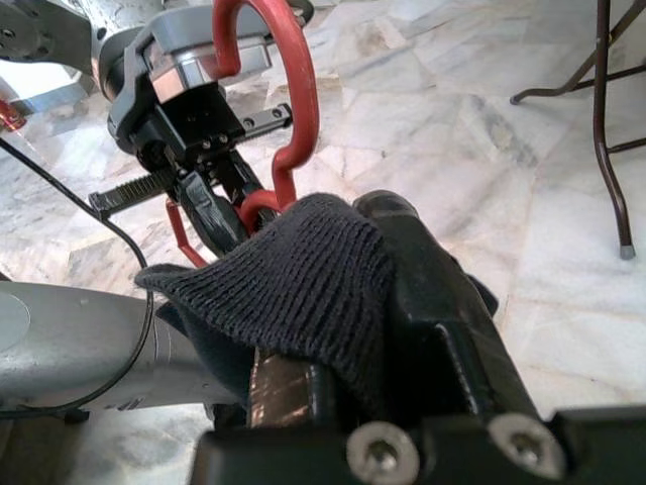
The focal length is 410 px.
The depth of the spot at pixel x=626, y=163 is 100.0 cm.
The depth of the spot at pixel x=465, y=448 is 5.6 cm.
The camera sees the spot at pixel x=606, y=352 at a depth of 77.8 cm.
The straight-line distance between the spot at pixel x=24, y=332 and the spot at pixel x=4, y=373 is 2.6 cm.
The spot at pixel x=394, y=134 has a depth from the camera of 128.9 cm.
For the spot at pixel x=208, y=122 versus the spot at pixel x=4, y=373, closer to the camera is the spot at pixel x=208, y=122.
